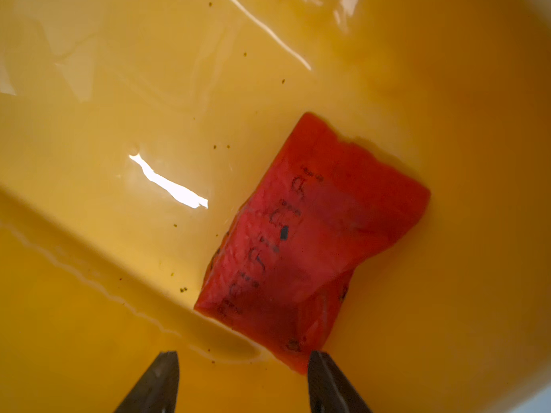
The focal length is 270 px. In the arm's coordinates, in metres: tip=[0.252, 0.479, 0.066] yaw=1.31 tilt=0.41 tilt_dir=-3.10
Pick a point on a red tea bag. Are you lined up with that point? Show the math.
Red tea bag: at (331, 206)
Spot straight below the gripper: (250, 349)
Offset right in the image ≈ 0.028 m
Offset up in the image ≈ 0.054 m
Image right, in the arm's axes = (cos(yaw), sin(yaw)) = (cos(1.31), sin(1.31)) = (0.258, 0.966)
Image up, in the arm's axes = (-sin(yaw), cos(yaw)) = (-0.966, 0.258)
Move = offset right · image right + offset up · image up = 0.028 · (0.258, 0.966) + 0.054 · (-0.966, 0.258) = (-0.045, 0.041) m
Target = tip + move = (0.252, 0.479) + (-0.045, 0.041) = (0.207, 0.520) m
Length of the move = √((-0.045)² + 0.041²) = 0.061 m
Lined up (within 0.02 m)? 0.061 ≥ 0.02, so no
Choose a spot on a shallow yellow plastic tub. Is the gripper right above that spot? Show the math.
Shallow yellow plastic tub: at (36, 262)
Spot straight below the gripper: (250, 349)
Offset right in the image ≈ -0.103 m
Offset up in the image ≈ 0.027 m
Image right, in the arm's axes = (cos(yaw), sin(yaw)) = (cos(1.31), sin(1.31)) = (0.258, 0.966)
Image up, in the arm's axes = (-sin(yaw), cos(yaw)) = (-0.966, 0.258)
Move = offset right · image right + offset up · image up = -0.103 · (0.258, 0.966) + 0.027 · (-0.966, 0.258) = (-0.053, -0.093) m
Target = tip + move = (0.252, 0.479) + (-0.053, -0.093) = (0.199, 0.386) m
Length of the move = √((-0.053)² + (-0.093)²) = 0.107 m
Lined up (within 0.02 m)? 0.107 ≥ 0.02, so no
